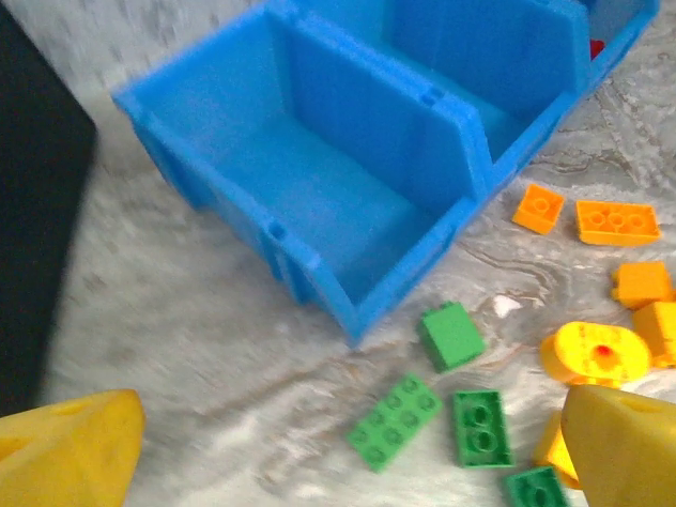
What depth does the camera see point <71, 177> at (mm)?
363 millimeters

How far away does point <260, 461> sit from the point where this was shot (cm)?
29.0 centimeters

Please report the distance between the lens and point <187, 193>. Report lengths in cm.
35.8 centimeters

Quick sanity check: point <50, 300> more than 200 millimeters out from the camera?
Yes

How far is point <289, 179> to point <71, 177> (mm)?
188 millimeters

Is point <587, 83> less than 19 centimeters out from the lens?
No

